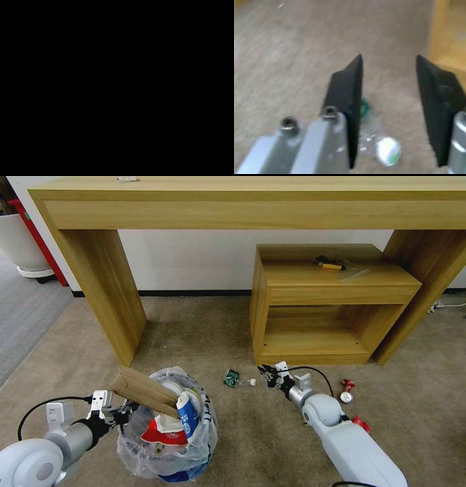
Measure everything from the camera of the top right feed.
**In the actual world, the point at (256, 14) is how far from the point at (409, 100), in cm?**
55.1 centimetres.

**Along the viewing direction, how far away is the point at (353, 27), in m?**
0.588 metres.

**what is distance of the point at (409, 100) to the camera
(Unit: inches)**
16.8 inches.

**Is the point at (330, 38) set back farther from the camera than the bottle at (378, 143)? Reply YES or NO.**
YES.

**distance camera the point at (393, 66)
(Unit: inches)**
19.0 inches.

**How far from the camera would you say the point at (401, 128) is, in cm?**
39.4 centimetres.

